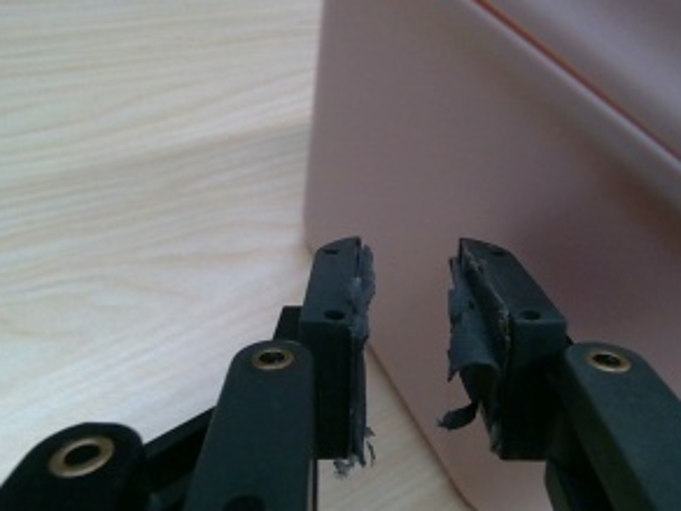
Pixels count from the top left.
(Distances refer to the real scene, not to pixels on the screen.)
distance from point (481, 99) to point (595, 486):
6.6 cm
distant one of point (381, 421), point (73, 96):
point (73, 96)
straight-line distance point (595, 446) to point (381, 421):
11.7 cm
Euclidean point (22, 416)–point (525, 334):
15.4 cm
